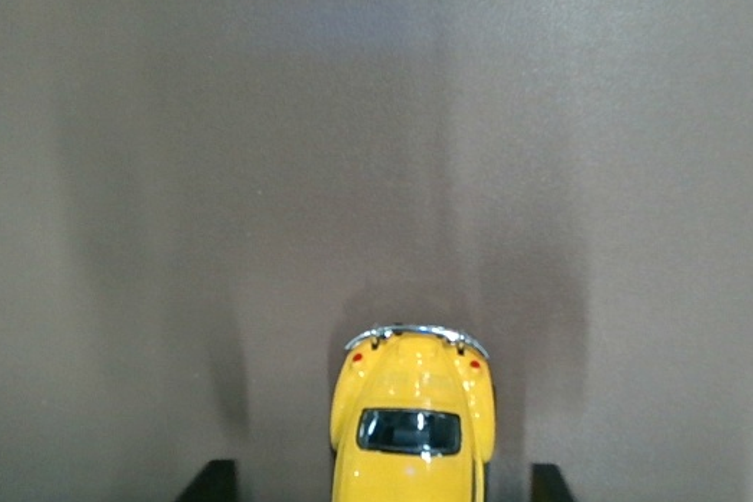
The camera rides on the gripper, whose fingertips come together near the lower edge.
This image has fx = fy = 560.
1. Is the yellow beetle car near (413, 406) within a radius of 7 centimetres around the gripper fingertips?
Yes.
